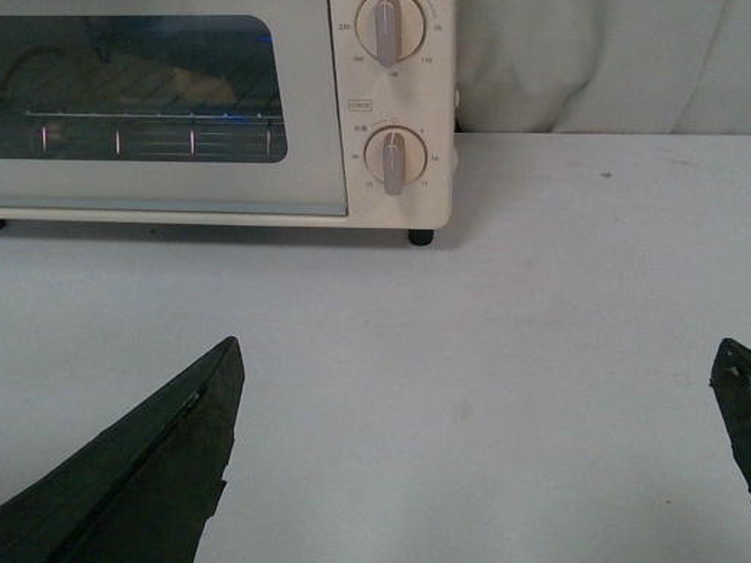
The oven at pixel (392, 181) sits 0.227 m from the gripper's fingertips.
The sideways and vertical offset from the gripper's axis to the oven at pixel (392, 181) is 0.024 m left and 0.071 m down.
